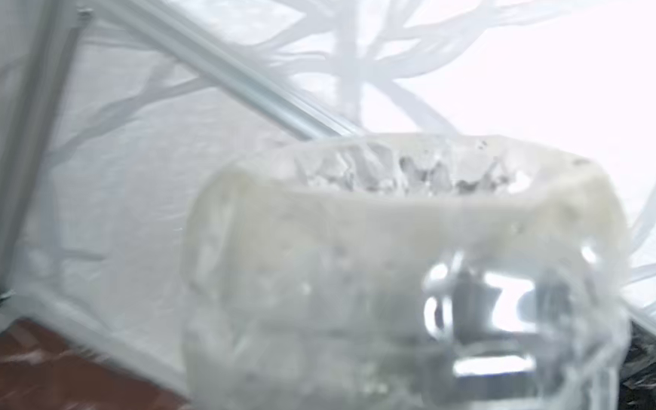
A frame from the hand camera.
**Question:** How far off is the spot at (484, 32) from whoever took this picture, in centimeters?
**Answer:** 44.3 centimeters

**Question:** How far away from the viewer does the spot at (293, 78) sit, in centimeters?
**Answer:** 50.2 centimeters

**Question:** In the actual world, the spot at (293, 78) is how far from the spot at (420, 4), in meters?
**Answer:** 0.140 meters

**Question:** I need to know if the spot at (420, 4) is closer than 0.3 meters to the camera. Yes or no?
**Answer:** no

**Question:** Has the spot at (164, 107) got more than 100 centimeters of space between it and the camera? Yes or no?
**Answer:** no

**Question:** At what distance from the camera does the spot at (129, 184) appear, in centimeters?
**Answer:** 59.7 centimeters

